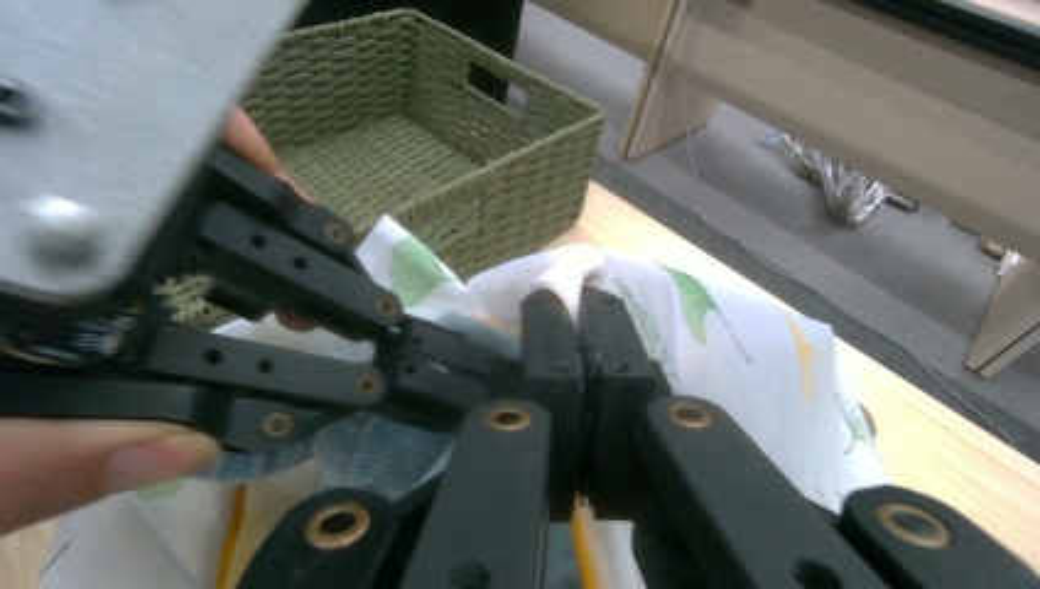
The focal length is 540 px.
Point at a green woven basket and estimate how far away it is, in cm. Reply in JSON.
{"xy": [398, 146], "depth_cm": 57.4}
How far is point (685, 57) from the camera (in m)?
1.62
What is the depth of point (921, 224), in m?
1.94
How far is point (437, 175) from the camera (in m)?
0.55
